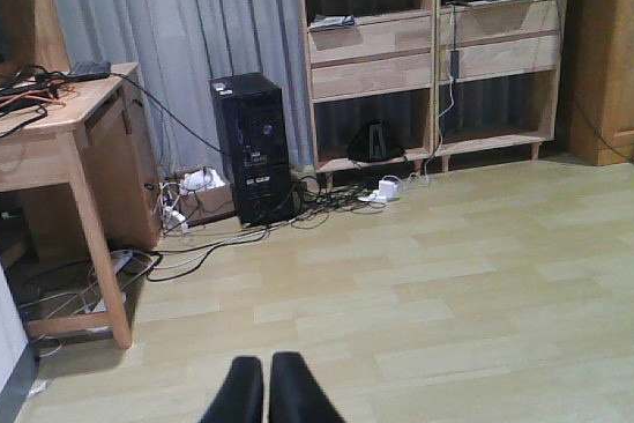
Q: Any idea how far the wooden desk is from the shelf in feet?
A: The wooden desk and the shelf sit about 5.8 ft from each other.
Q: Please work out how wide the black computer tower is. Use feet.
A: The black computer tower measures 0.9 ft across.
Q: Whats the length of the black computer tower
Use feet.
A: Based on the photo, the length of the black computer tower is estimated at 2.3 ft.
